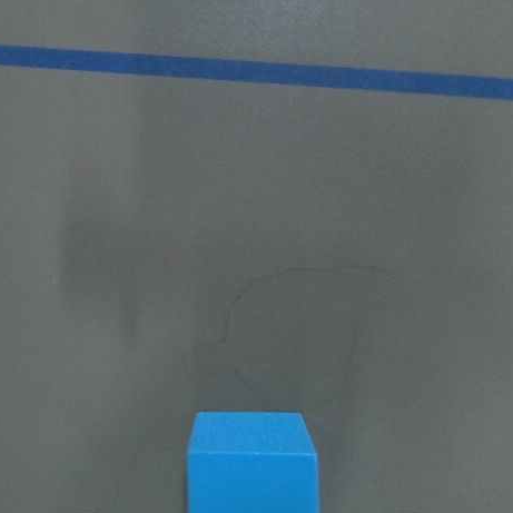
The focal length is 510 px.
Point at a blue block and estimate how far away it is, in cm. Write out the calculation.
Pixel: (252, 462)
Edges: (188, 463), (317, 463)
Apparent span = 317 − 188 = 129 px
Physical span ≈ 4.7 cm
Depth = focal length × physical span ÷ apparent span = 510 × 4.7 ÷ 129 = 18.6 cm
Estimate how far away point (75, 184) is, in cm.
24.4
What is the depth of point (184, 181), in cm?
24.1
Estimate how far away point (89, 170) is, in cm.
24.4
